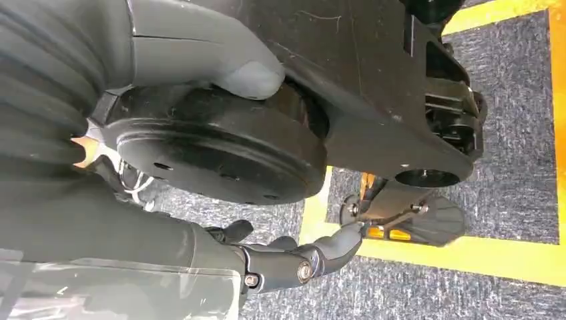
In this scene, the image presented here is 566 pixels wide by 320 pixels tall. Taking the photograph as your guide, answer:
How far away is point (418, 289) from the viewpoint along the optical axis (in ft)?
1.779

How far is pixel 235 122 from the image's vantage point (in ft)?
0.369

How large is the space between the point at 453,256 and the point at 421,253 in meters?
0.055

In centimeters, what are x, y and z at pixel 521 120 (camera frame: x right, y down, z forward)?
(45.3, -8.0, 54.3)

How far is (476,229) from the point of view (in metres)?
0.524

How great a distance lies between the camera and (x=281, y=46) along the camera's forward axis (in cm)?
12.4

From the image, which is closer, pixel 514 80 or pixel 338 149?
pixel 338 149

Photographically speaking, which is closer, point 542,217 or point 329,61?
point 329,61

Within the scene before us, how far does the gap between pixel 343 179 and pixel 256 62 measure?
2.099 feet

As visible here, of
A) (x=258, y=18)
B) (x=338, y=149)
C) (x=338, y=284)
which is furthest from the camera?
(x=338, y=284)

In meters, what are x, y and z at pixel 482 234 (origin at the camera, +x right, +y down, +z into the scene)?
(0.360, 0.131, 0.518)

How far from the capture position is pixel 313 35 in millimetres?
135

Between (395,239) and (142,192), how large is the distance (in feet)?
3.210

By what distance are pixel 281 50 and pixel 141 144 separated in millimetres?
72

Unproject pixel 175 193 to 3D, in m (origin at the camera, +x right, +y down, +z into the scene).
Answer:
(-0.392, 0.112, 1.042)

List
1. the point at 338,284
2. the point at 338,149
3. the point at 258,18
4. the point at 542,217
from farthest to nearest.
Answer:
the point at 338,284
the point at 542,217
the point at 338,149
the point at 258,18

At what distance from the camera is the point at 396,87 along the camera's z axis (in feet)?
0.531

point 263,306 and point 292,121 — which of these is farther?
point 263,306

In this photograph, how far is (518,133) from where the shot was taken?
54.0cm

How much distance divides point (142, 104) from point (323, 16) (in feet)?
0.305

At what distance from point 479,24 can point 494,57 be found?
98mm

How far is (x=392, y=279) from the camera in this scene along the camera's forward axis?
1.878 feet

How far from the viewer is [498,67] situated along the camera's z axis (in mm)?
596
